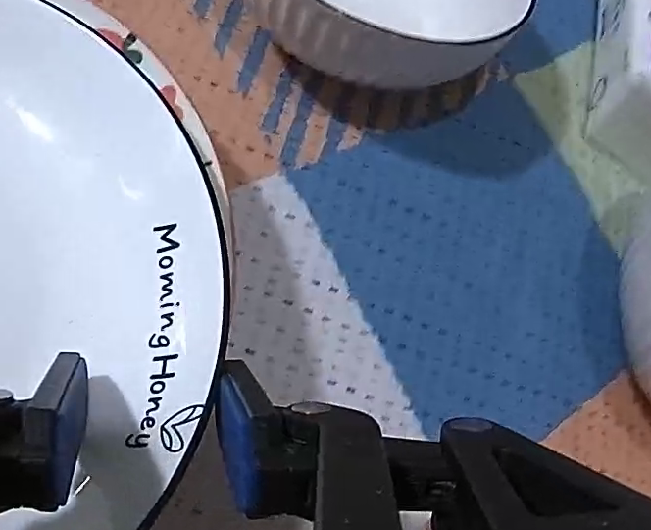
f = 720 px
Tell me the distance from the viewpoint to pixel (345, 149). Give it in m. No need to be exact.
0.26
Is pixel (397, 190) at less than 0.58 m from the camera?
yes
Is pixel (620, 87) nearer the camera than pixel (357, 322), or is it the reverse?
pixel (357, 322)
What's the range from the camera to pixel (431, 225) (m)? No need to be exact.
0.26
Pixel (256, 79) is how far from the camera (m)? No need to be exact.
0.27
